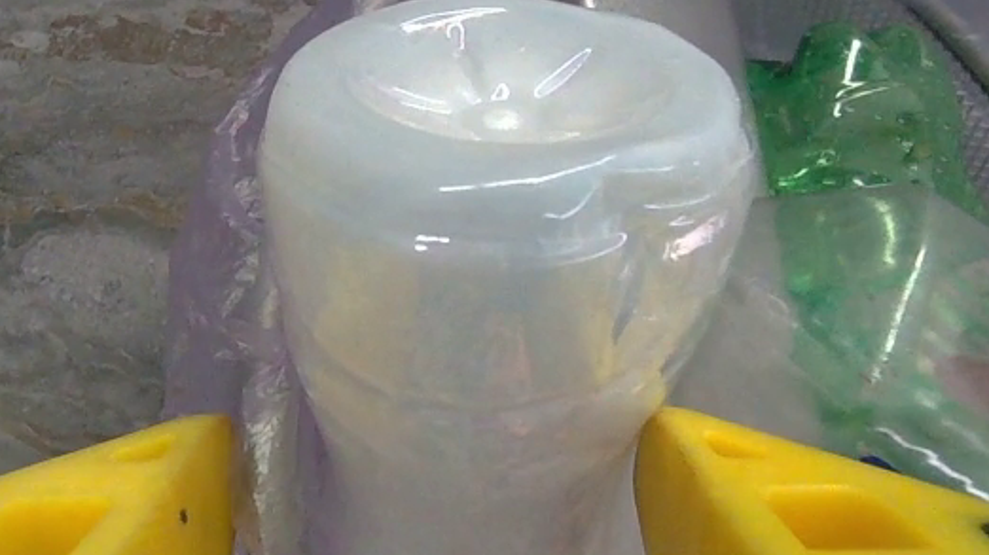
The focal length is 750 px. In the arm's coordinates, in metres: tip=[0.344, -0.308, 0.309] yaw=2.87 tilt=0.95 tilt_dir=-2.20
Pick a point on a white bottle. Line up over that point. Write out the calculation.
White bottle: at (497, 290)
Spot straight below the gripper: (432, 455)
Offset right in the picture ~ -0.005 m, ignoring height (the point only appears right of the landing spot because of the viewpoint)
Offset up in the picture ~ 0.013 m
Picture right, in the arm's axes = (cos(yaw), sin(yaw)) = (cos(2.87), sin(2.87)) = (-0.963, 0.268)
Picture up, in the arm's axes = (-sin(yaw), cos(yaw)) = (-0.268, -0.963)
Move = offset right * picture right + offset up * picture up = -0.005 * (-0.963, 0.268) + 0.013 * (-0.268, -0.963) = (0.001, -0.014) m
New position = tip + move = (0.344, -0.308) + (0.001, -0.014) = (0.345, -0.322) m
Distance to move = sqrt(0.001**2 + (-0.014)**2) = 0.014 m
Lined up before the move (within 0.02 m)? 0.014 < 0.02, so yes
